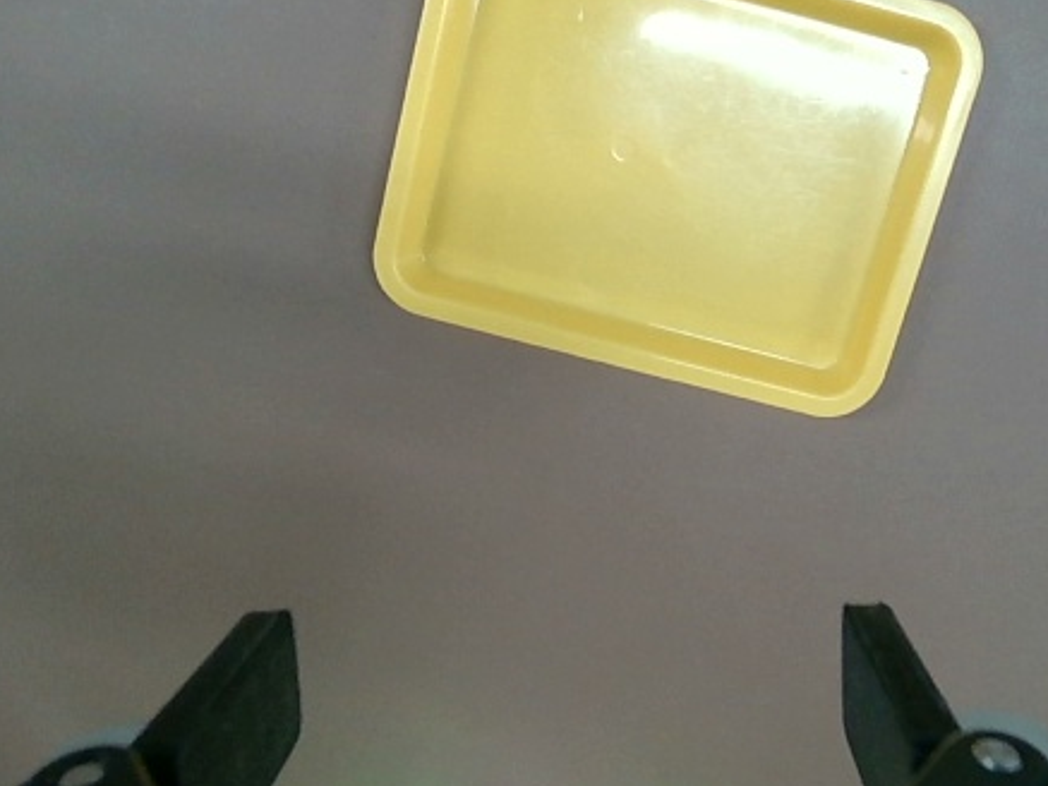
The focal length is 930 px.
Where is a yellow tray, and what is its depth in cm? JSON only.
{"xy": [677, 144], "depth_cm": 59.2}
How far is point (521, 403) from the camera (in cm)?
62.9
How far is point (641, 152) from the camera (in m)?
0.594
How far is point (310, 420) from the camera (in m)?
0.637
